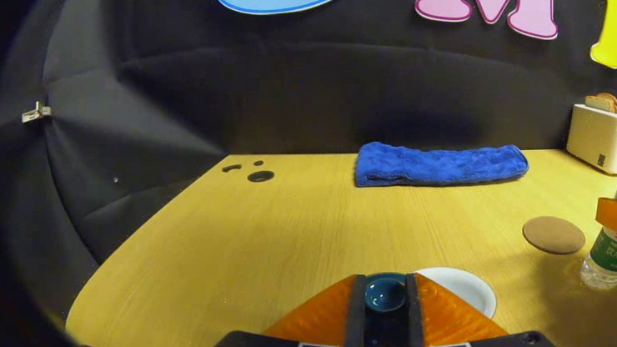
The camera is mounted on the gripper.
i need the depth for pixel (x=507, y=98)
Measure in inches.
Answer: Somewhere near 17.5 in.
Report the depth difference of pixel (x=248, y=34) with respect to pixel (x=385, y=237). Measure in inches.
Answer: Approximately 5.5 in.
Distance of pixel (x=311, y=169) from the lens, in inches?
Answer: Roughly 22.1 in from the viewpoint.
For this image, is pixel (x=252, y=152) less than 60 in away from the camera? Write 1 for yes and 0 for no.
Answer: 1
